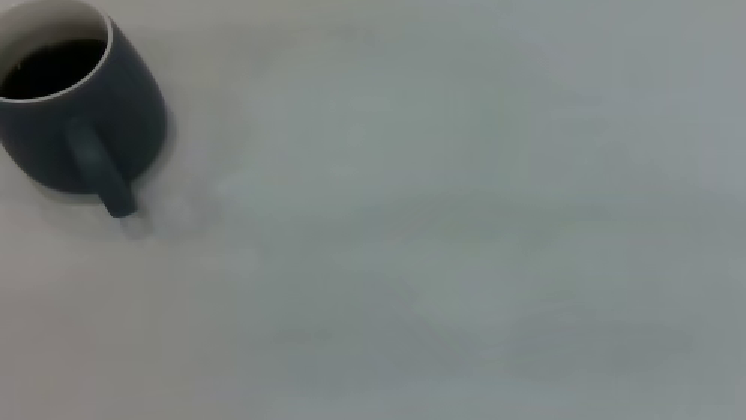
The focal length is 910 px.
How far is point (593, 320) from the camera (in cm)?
51.3
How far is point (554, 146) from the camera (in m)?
0.57
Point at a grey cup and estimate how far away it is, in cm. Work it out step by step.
Position in the image: (77, 99)
Edges: (84, 3), (84, 194)
Apparent size = 194 - 3 = 191 px
Physical size ≈ 10.8 cm
Depth = focal length · physical size / apparent size = 910 · 10.8 / 191 = 51.5 cm
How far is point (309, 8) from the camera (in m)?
0.63
